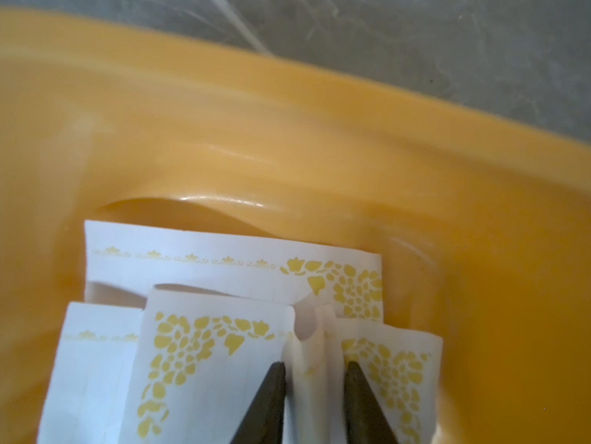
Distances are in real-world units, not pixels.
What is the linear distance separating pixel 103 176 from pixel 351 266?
0.297ft

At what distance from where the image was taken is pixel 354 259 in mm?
94

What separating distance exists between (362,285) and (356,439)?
43mm

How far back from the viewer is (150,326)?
0.299 ft

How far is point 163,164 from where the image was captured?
0.09 meters

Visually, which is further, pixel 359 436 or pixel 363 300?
pixel 363 300

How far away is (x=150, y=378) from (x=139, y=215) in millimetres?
52

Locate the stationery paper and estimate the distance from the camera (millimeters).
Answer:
(309,356), 86 millimeters

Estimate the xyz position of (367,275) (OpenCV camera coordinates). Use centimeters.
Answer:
(2.7, 1.8, 9.4)

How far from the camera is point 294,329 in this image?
91mm

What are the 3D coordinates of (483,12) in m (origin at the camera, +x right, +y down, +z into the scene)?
(0.074, -0.077, 0.101)

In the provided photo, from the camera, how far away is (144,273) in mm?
95

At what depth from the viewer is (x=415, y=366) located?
3.48 inches

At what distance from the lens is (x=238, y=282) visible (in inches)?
3.72

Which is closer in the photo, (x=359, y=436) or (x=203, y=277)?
(x=359, y=436)

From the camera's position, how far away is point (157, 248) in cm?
9.4

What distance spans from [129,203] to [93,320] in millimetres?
40
